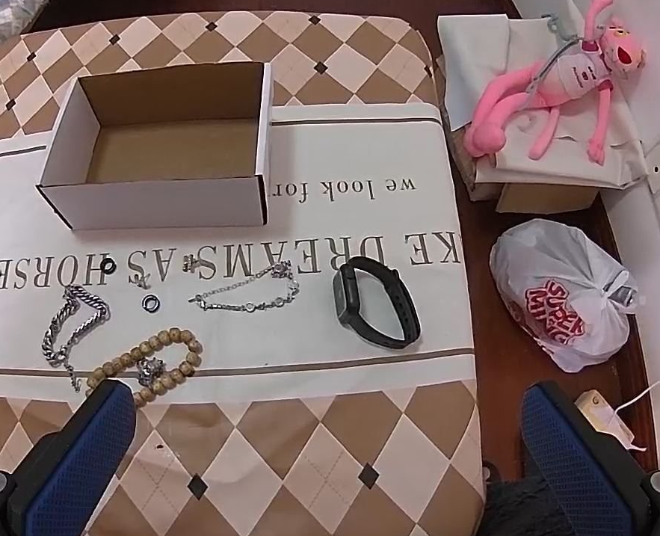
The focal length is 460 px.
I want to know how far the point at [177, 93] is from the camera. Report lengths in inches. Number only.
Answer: 14.9
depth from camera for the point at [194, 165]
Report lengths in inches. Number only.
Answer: 15.4
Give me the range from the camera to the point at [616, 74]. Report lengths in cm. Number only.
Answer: 67.5
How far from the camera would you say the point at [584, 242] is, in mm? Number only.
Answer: 717
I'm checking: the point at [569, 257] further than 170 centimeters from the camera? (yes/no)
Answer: no
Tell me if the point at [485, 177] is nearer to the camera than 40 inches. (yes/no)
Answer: yes
